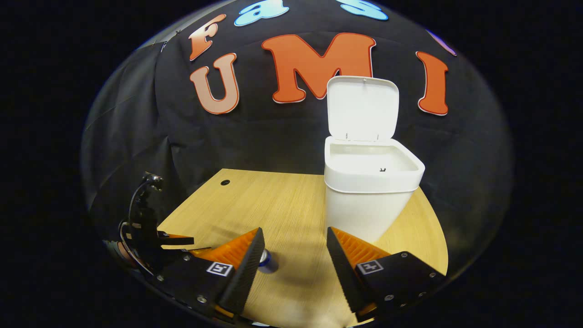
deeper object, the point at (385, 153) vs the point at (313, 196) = the point at (313, 196)
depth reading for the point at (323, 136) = 0.518m
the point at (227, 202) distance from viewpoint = 0.548m
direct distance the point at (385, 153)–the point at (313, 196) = 0.316m
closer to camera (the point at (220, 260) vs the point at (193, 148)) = the point at (220, 260)
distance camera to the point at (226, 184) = 0.670m
